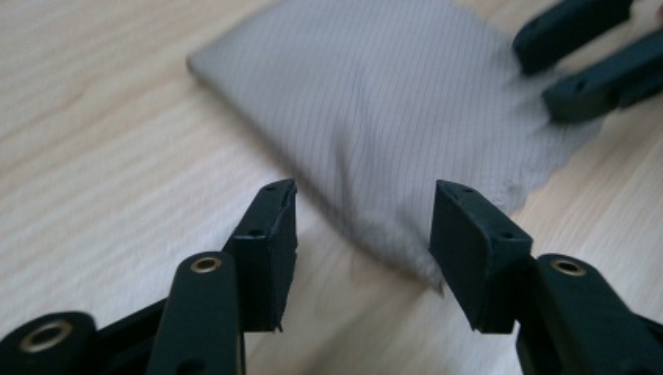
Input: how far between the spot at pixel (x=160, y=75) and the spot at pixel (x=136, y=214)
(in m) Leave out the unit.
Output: 0.064
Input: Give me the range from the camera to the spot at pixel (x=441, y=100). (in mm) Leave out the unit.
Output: 141
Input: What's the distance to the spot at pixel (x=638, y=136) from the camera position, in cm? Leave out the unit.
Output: 13.9
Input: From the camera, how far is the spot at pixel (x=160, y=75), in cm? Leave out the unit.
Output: 14.4
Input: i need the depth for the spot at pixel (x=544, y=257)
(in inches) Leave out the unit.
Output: 2.6
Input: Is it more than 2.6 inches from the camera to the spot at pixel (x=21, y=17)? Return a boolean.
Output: true
